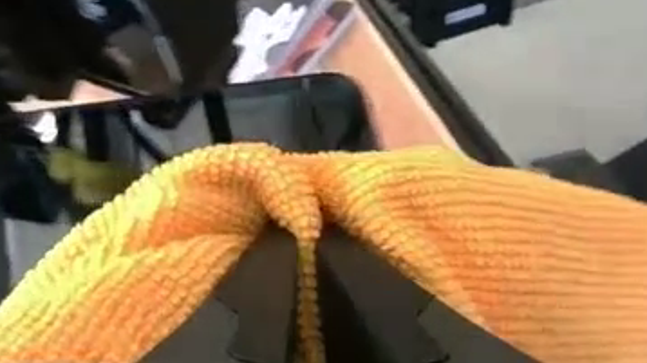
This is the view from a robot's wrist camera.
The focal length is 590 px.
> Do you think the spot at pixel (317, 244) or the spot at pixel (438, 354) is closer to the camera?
The spot at pixel (438, 354) sits closer.
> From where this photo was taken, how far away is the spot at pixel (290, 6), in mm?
Around 444 mm.
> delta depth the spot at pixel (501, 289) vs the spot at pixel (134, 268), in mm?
The spot at pixel (501, 289) is farther by 24 mm.
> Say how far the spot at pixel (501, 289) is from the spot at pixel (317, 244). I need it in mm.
Roughly 32 mm in a straight line.
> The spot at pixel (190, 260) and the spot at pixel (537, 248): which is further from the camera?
The spot at pixel (537, 248) is farther.
